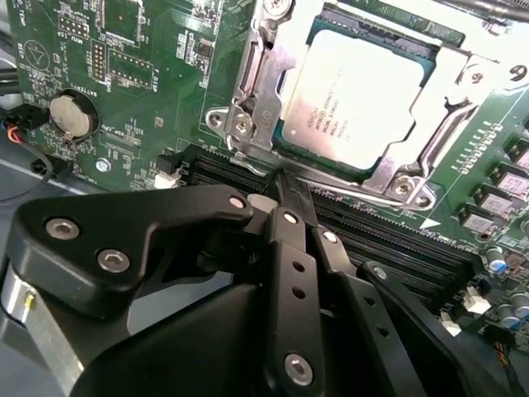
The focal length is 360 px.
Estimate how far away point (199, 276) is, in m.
0.116
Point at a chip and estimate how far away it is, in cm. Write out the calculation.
Pixel: (359, 96)
Endpoints: (297, 80), (411, 124)
Size in pixels = √((411 − 297)² + (124 − 80)²) = 122 px
True size ≈ 4.4 cm
Distance from the camera = focal length × true size / size in pixels = 360 × 4.4 / 122 = 13.0 cm
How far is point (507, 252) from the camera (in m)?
0.158
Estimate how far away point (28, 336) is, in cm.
7.5
